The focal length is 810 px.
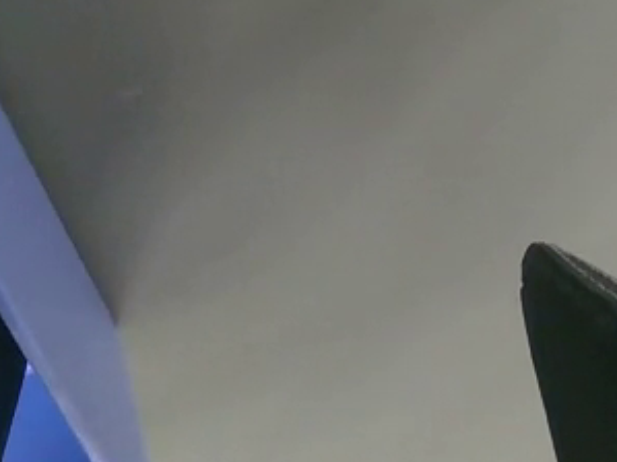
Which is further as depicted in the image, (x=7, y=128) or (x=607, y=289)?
(x=7, y=128)

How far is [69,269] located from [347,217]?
0.232 ft

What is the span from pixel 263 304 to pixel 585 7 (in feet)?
0.364

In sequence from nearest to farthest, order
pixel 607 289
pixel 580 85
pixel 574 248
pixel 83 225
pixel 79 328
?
pixel 607 289 → pixel 79 328 → pixel 83 225 → pixel 580 85 → pixel 574 248

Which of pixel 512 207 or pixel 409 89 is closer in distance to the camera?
pixel 409 89

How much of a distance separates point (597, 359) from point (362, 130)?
9.4 cm

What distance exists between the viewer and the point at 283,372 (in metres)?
0.222

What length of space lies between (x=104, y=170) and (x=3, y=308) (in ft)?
0.225

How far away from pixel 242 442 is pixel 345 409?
3.0 cm

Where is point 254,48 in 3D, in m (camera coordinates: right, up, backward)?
(-0.012, 0.041, -0.178)

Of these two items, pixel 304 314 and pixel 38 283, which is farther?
pixel 304 314

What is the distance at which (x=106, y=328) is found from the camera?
0.189 meters

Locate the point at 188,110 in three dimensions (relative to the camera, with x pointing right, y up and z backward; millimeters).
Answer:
(-27, 27, -180)

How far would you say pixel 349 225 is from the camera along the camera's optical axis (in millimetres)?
207

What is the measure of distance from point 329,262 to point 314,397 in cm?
4.2

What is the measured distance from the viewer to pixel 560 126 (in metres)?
0.214

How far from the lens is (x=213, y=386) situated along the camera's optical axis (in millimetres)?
217

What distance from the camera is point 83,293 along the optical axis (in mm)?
176

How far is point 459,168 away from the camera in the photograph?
8.25 inches

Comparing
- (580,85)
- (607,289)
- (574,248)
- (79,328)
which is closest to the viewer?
(607,289)

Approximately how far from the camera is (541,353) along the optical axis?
14.3 cm

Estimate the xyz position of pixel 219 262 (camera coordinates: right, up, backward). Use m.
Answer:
(-0.022, -0.007, -0.200)

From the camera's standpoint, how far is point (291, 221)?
202 millimetres
